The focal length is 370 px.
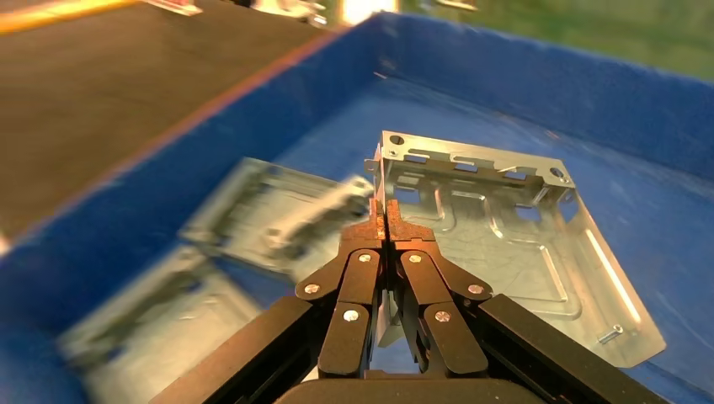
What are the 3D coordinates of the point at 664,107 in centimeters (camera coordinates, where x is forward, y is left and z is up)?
(33.2, -27.9, 9.0)

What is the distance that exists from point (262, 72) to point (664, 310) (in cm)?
67.8

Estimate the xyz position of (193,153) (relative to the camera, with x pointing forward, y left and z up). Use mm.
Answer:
(339, 154, 49)

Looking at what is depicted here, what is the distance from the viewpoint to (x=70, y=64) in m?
0.74

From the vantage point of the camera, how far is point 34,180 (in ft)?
1.56

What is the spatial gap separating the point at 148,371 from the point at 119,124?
448 millimetres

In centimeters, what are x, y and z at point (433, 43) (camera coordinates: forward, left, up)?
(43.5, -8.8, 19.4)

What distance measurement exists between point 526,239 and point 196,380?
0.574 ft

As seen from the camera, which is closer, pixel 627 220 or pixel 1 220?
pixel 627 220

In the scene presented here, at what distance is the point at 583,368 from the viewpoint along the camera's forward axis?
72mm

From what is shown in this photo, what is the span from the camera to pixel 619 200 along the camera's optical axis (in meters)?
0.34

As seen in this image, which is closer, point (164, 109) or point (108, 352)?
point (108, 352)

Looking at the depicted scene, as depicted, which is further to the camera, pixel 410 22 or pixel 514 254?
pixel 410 22

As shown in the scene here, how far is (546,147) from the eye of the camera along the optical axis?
39.3 centimetres

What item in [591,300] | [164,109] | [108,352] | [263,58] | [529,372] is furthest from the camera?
[263,58]

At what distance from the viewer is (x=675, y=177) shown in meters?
0.35

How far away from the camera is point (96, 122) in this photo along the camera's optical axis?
578 millimetres

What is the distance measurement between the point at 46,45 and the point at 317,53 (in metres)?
0.78

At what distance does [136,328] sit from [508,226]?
11.48 inches

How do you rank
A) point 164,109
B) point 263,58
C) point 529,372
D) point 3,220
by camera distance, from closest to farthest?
point 529,372
point 3,220
point 164,109
point 263,58

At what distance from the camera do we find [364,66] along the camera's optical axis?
477 mm

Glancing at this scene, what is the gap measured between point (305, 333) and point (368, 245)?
42 mm

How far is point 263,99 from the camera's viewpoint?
1.247ft
